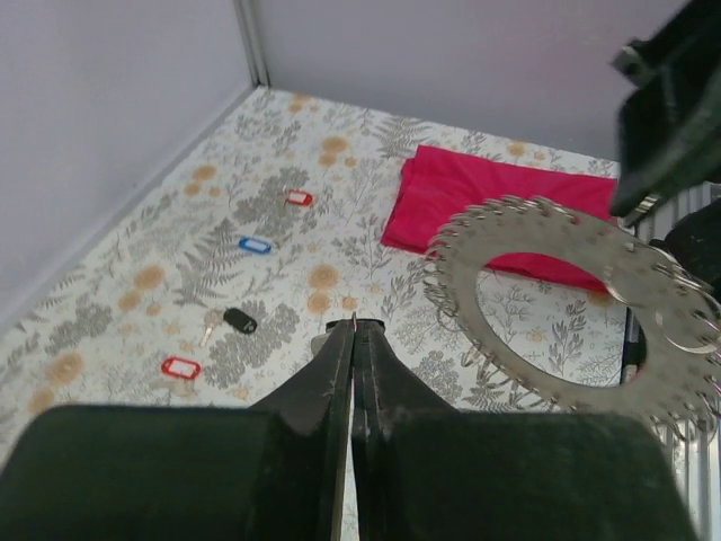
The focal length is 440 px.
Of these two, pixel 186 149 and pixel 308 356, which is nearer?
pixel 308 356

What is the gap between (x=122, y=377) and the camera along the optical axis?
503 millimetres

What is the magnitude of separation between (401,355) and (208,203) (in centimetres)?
38.6

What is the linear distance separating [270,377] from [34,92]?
0.45 metres

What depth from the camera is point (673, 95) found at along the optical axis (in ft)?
0.57

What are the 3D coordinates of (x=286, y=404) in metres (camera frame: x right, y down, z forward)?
(-0.014, 0.023, 0.078)

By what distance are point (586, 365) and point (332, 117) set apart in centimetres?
58.3

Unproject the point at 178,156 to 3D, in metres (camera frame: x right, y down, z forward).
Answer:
(-0.318, -0.207, 0.751)

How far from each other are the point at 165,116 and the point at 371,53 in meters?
0.37

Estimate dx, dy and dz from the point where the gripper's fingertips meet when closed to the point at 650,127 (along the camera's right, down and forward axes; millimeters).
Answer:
(124, -81, 32)

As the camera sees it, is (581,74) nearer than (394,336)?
No

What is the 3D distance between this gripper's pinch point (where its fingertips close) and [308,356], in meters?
0.37

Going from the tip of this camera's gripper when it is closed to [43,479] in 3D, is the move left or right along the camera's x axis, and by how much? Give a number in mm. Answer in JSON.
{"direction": "left", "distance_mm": 18}

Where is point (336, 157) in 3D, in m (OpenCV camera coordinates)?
(-0.045, -0.197, 0.728)

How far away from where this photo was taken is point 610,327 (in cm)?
51.5

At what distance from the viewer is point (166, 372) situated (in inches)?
19.79

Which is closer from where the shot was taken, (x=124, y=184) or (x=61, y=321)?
(x=61, y=321)

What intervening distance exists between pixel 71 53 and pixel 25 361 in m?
0.39

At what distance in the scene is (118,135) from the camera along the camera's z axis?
2.137 feet

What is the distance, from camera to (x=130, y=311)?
1.830 ft

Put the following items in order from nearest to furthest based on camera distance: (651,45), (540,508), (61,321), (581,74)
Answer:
(540,508), (651,45), (61,321), (581,74)

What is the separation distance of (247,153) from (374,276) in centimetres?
34.3

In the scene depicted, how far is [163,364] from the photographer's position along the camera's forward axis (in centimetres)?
50.9

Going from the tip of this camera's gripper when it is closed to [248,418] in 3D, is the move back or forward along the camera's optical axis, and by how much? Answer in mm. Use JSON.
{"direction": "back", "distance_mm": 116}

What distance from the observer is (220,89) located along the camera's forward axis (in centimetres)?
82.3

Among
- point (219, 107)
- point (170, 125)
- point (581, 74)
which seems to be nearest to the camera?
point (581, 74)

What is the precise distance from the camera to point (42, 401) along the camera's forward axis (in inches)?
19.27
